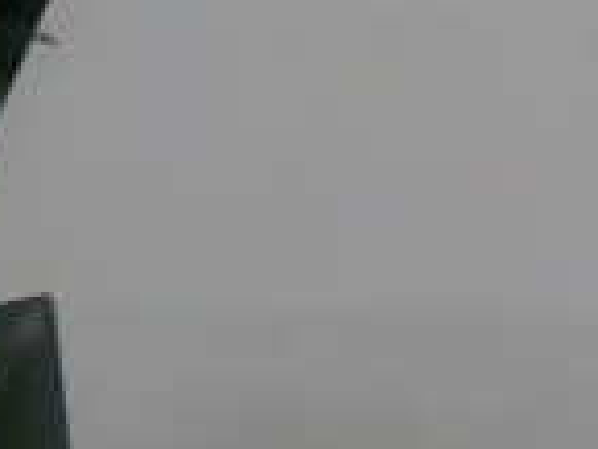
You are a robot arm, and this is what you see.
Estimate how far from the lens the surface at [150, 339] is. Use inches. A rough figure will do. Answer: 8 inches.
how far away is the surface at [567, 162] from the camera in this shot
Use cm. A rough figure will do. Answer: 23 centimetres.
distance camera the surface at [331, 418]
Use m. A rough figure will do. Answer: 0.18 metres.
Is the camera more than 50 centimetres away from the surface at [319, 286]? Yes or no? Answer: No.
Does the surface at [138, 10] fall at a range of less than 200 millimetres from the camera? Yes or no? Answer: No.
